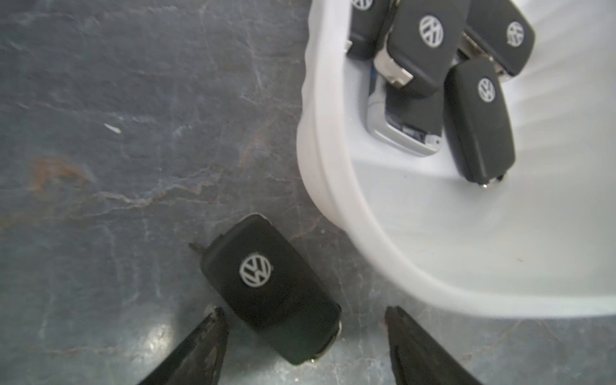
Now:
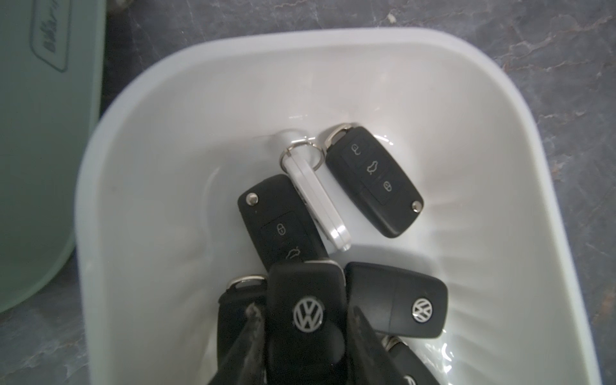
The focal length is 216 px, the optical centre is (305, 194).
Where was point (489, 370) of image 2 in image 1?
[556, 112]
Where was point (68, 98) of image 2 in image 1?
out of view
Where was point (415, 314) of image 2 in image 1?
[508, 36]
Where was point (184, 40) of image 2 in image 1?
out of view
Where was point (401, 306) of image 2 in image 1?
[499, 22]
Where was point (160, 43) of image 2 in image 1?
out of view
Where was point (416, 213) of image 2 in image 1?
out of view
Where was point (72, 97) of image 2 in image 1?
out of view
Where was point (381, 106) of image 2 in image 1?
out of view
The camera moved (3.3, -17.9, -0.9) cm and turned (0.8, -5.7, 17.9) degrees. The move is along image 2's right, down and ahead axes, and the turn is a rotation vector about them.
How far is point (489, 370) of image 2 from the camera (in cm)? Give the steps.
In image 1: (556, 112)
Lens distortion: small, but non-square pixels can throw off triangulation
Depth by eye ~ 12.0 cm
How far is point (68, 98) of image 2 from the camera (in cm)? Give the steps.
In image 1: out of view, so can't triangulate
Depth by eye ~ 9.2 cm
